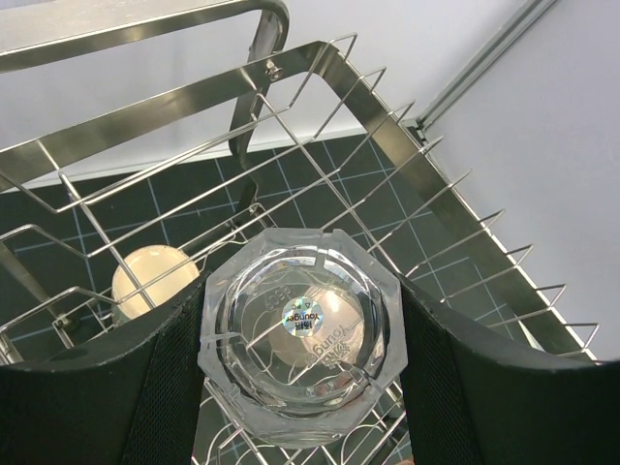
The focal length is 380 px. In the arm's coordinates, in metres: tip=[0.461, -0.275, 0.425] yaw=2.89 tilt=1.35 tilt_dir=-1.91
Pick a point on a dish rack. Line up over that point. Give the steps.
Dish rack: at (403, 145)
Where the gripper would land: (302, 281)
Offset right in the picture ≈ 0.091 m
Offset up in the picture ≈ 0.124 m
Picture right, in the arm's axes = (cos(yaw), sin(yaw)) = (cos(2.89), sin(2.89)) = (-0.969, 0.249)
Picture up, in the arm's axes = (-sin(yaw), cos(yaw)) = (-0.249, -0.969)
Move = offset right * picture right + offset up * picture up = 0.091 * (-0.969, 0.249) + 0.124 * (-0.249, -0.969) = (-0.119, -0.097) m
Goal = tip + move = (0.461, -0.275) + (-0.119, -0.097) = (0.342, -0.372) m
Length of the move = sqrt((-0.119)^2 + (-0.097)^2) = 0.154 m
Lined up to begin with (within 0.02 m)? 0.154 >= 0.02, so no
